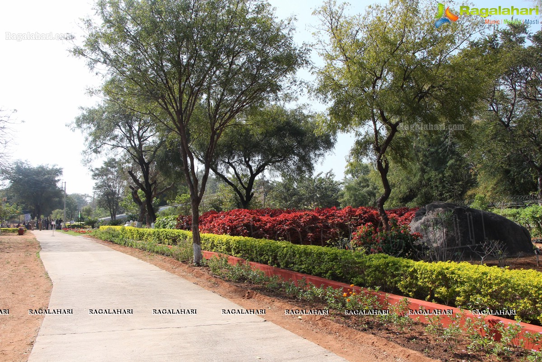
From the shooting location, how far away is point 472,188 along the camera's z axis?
27812 mm

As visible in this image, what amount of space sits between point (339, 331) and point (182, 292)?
10.8 ft

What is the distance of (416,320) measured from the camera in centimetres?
489

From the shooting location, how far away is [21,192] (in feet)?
200

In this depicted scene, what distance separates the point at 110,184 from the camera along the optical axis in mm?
54219

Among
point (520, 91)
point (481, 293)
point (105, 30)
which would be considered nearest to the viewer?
point (481, 293)

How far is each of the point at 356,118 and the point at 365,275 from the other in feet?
13.9

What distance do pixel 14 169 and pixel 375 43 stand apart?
932 inches

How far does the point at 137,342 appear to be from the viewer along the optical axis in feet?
14.2

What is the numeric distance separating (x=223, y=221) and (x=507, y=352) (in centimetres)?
879

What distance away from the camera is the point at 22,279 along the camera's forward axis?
27.0 ft

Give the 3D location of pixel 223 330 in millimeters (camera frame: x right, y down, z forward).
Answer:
(-610, 1906, 4859)

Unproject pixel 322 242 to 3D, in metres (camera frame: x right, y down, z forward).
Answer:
(1.37, 1.63, 10.05)

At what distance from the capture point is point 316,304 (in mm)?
6172

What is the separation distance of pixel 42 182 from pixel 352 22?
66.8 meters

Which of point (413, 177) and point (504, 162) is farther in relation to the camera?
point (413, 177)

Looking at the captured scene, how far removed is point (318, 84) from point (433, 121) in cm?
290

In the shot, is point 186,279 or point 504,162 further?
point 504,162

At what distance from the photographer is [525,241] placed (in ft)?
31.8

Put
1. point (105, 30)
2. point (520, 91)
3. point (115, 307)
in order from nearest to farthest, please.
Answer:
point (115, 307)
point (105, 30)
point (520, 91)

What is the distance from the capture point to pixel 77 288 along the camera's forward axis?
280 inches

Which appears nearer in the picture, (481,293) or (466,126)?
(481,293)

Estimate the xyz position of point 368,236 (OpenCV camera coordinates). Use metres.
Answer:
(2.10, 1.20, 8.20)
